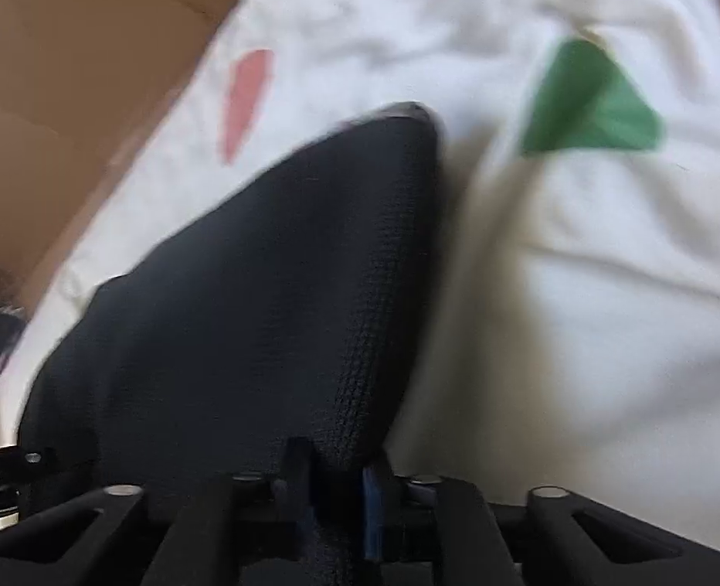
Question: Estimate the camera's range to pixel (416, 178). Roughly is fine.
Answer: I'd estimate 0.15 meters.

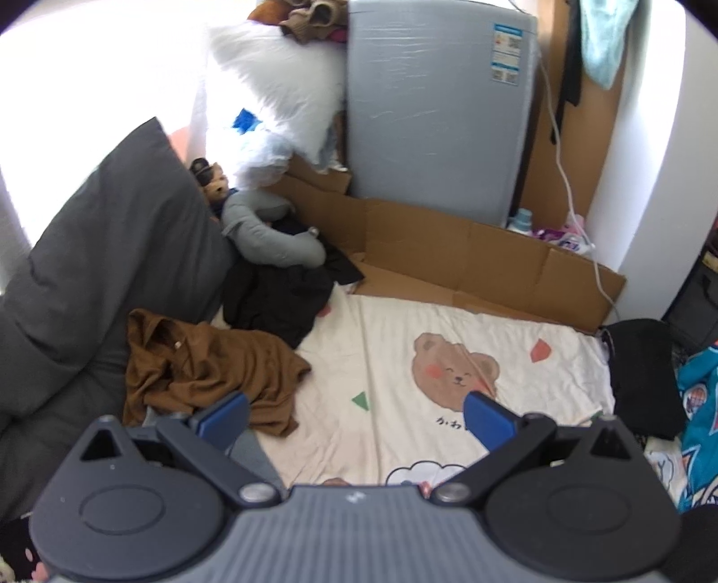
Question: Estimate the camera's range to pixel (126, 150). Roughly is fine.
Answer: I'd estimate 0.47 meters.

